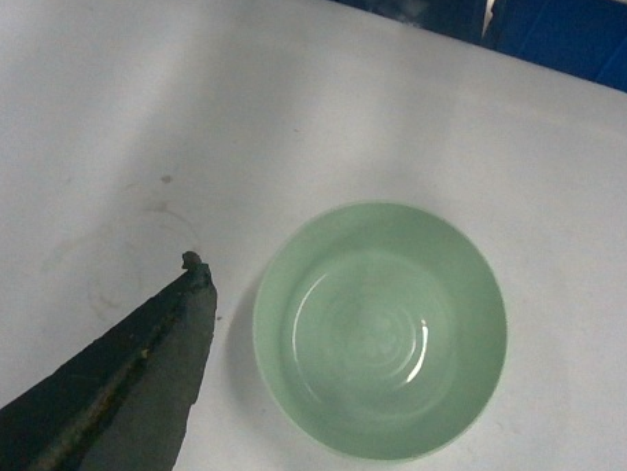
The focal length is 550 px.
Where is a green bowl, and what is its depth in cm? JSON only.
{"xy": [380, 330], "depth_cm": 29.4}
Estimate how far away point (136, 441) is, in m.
0.074
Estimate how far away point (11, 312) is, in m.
0.267
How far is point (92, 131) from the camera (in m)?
0.324
